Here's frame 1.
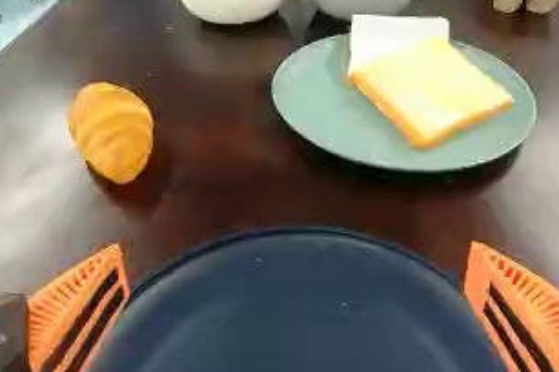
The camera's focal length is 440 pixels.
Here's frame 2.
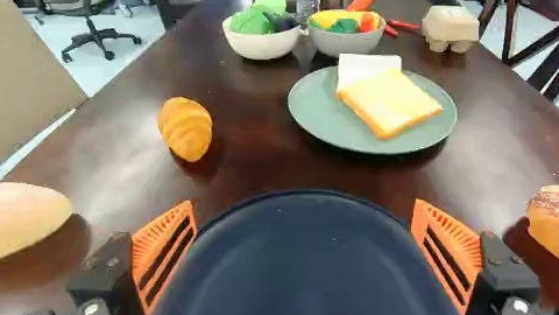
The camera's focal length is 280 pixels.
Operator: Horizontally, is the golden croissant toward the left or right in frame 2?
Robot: left
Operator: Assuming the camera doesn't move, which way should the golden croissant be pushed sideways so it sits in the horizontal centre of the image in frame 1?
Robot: right
